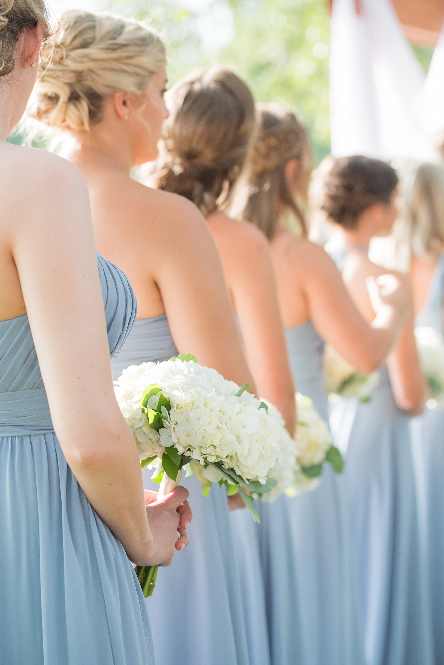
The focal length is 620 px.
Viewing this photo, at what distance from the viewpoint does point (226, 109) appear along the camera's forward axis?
2.51 metres

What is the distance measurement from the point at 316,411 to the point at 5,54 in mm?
2451

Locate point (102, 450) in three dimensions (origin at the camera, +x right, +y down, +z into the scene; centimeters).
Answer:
(-25, 25, 133)

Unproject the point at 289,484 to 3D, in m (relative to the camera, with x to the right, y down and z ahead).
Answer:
(0.25, 0.57, 2.35)

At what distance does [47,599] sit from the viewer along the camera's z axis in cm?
138

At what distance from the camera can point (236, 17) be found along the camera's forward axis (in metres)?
13.9

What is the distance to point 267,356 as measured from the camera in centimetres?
271

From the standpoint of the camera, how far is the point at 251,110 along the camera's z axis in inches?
102

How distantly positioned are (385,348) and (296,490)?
3.20ft

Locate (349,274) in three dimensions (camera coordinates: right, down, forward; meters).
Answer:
(0.81, -0.37, 3.96)

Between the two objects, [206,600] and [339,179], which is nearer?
[206,600]

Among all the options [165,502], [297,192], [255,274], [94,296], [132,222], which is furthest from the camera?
[297,192]

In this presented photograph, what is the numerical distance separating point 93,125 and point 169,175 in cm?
56

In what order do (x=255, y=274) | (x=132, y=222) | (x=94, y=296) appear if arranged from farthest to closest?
(x=255, y=274) → (x=132, y=222) → (x=94, y=296)

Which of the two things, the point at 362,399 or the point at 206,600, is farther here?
the point at 362,399

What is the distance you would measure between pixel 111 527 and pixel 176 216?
38.6 inches

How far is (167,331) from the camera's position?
2.12 meters

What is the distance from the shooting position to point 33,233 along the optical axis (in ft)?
4.20

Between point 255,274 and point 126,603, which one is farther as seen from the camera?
point 255,274

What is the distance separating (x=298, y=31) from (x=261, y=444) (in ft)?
45.5

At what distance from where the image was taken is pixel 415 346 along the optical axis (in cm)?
401

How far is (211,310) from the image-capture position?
199cm

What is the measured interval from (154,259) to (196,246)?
138 mm
